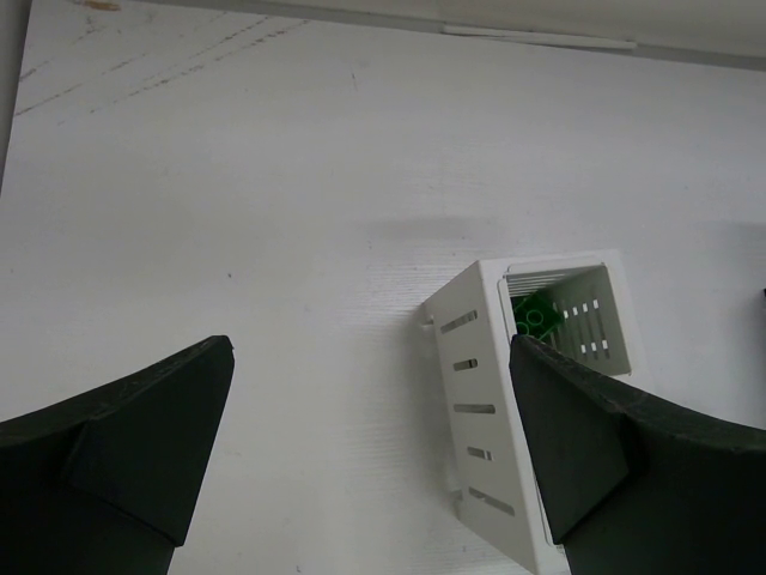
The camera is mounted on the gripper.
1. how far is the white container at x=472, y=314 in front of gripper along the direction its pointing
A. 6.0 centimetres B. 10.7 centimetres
B
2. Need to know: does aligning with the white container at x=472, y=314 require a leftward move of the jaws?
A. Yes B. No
B
